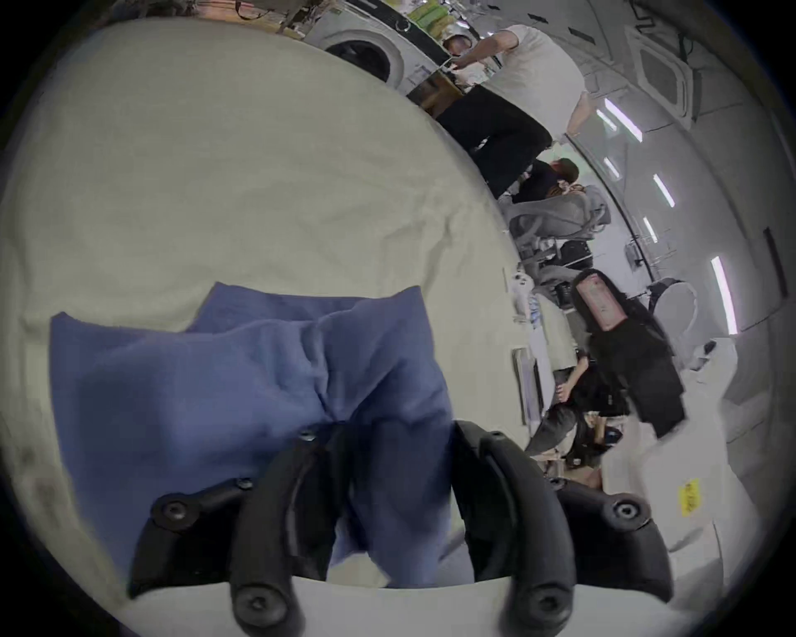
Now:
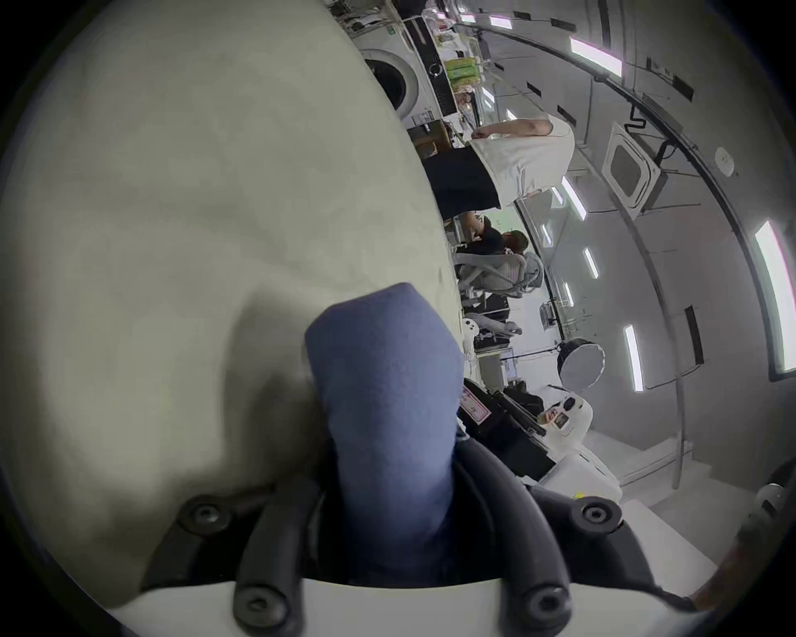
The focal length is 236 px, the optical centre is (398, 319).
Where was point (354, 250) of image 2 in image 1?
[201, 250]
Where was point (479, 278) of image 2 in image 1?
[542, 226]
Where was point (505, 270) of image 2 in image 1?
[570, 212]
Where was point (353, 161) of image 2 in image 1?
[223, 163]
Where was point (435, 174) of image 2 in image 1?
[458, 127]
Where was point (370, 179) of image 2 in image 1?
[257, 165]
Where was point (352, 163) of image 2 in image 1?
[221, 166]
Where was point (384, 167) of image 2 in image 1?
[300, 141]
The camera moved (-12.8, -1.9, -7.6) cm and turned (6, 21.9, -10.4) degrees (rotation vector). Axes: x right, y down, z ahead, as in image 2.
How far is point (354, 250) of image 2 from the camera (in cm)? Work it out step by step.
Same point in image 1: (201, 250)
Lens distortion: too large to triangulate
Estimated depth ~ 14.3 cm
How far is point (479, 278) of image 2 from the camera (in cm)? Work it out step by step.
Same point in image 1: (542, 226)
Lens distortion: too large to triangulate
Estimated depth ~ 158.2 cm
